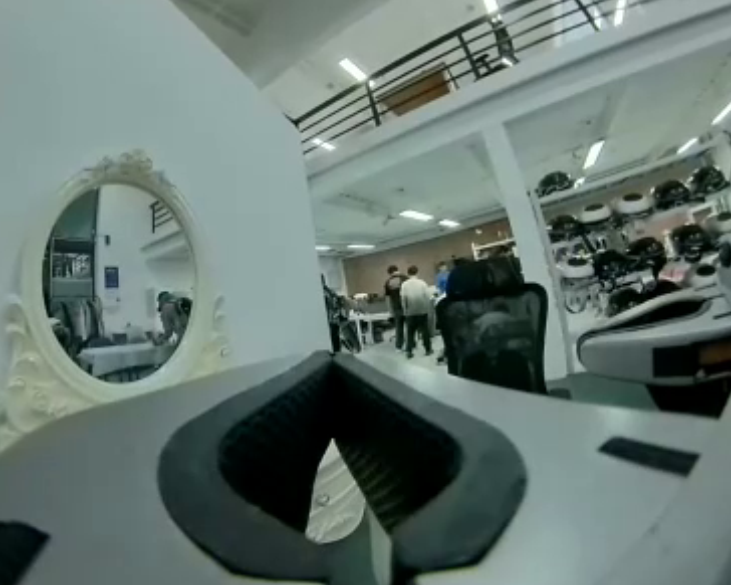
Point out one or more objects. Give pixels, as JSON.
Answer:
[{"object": "mirror", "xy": [115, 280]}]

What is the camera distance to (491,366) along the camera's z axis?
4.410ft

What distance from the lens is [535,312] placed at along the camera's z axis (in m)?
1.255

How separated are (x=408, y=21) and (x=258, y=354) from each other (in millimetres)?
5083

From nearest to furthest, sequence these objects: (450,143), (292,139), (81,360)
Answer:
(81,360), (292,139), (450,143)

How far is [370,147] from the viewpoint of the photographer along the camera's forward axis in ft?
9.979

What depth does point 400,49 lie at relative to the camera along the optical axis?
398.0 cm

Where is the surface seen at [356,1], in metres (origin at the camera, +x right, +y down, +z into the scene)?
(0.013, -4.152, 3.109)

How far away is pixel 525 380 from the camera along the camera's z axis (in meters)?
1.263

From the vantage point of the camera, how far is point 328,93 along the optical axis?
4.833m

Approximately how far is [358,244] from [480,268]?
11.904 feet

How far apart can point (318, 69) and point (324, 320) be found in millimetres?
4852

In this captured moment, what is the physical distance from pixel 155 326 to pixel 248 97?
3.537 feet

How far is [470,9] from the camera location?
10.873 ft

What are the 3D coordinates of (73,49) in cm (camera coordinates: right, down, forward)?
(-86.9, -67.4, 45.4)

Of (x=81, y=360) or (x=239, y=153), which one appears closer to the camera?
(x=81, y=360)

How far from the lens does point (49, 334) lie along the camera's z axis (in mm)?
500

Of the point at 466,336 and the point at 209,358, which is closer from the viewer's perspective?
the point at 209,358
